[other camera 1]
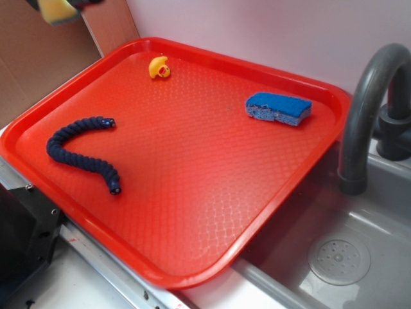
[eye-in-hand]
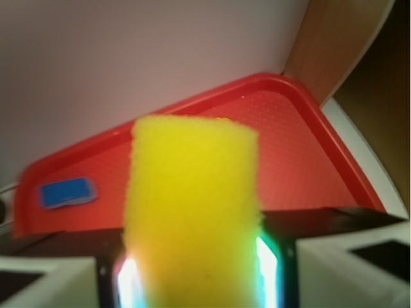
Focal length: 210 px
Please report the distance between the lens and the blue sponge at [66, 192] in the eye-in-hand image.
25.1 cm.

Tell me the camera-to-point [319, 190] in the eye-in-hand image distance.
23.3 cm.

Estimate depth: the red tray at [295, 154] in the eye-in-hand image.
24.9 cm.

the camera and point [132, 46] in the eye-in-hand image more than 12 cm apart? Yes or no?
Yes.

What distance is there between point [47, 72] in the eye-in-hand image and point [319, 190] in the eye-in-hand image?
29.7 cm.

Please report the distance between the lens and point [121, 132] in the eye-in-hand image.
26.7 cm.

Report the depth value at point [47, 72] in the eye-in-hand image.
17.7 cm.

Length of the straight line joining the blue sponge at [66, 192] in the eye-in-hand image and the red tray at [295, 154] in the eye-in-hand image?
28.0 cm.

